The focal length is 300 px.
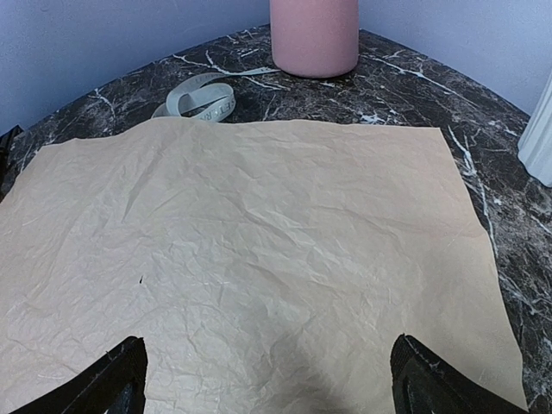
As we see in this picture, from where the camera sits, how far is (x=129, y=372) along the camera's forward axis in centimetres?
8.0

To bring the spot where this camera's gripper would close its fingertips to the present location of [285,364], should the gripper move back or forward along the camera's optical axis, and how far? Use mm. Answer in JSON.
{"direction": "forward", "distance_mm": 67}

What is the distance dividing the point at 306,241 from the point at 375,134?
0.482 feet

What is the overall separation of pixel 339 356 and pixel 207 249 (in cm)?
12.0

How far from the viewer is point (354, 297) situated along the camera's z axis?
0.597 ft

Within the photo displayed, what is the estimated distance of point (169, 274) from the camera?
0.206 m

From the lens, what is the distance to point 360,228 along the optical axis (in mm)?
217

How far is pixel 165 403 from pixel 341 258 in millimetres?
154

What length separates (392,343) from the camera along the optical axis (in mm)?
159

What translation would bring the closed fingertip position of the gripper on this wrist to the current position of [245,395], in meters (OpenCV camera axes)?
(-0.014, 0.059, 0.057)

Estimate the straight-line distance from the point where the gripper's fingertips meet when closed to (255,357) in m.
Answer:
0.081

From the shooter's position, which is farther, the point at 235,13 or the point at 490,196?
the point at 235,13

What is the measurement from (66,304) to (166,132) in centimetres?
19.9

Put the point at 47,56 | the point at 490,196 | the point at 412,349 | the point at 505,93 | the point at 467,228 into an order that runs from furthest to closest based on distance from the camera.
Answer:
the point at 47,56
the point at 505,93
the point at 490,196
the point at 467,228
the point at 412,349

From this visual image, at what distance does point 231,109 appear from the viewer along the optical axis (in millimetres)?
328

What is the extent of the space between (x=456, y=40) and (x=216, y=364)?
1.806 ft

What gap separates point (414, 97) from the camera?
1.084ft

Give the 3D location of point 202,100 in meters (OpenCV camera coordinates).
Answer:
(-0.080, -0.131, 0.339)

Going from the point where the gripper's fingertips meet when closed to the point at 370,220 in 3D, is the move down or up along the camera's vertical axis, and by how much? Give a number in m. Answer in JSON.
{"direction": "up", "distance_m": 0.042}

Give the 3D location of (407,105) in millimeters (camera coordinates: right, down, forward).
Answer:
(170, -124, 318)

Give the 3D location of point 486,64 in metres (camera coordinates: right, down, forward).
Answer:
(0.350, -0.230, 0.346)

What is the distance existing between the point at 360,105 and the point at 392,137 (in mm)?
67

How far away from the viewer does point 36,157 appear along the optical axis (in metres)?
0.339

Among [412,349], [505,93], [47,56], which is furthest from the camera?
[47,56]

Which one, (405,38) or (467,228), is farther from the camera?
(405,38)

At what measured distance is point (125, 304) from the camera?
0.635 feet
